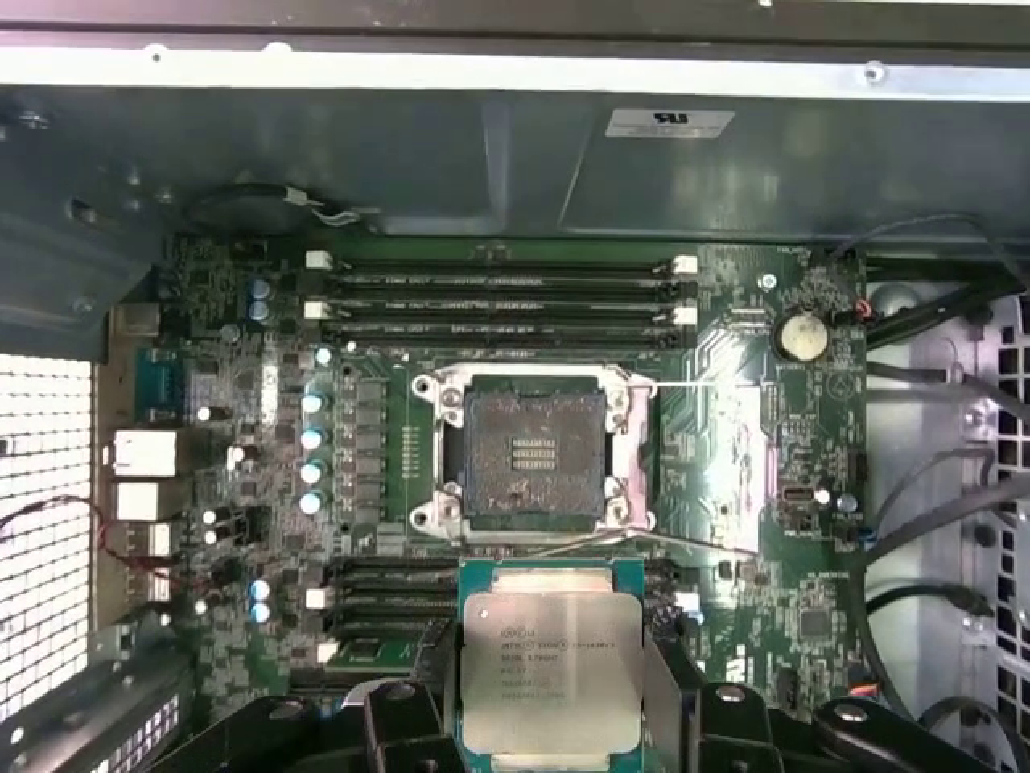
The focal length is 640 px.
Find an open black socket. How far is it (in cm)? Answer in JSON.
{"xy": [525, 453], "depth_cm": 26.8}
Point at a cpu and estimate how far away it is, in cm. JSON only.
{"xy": [551, 669], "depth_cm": 15.0}
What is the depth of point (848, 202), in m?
0.221
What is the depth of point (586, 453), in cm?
26.8
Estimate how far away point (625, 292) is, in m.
0.267
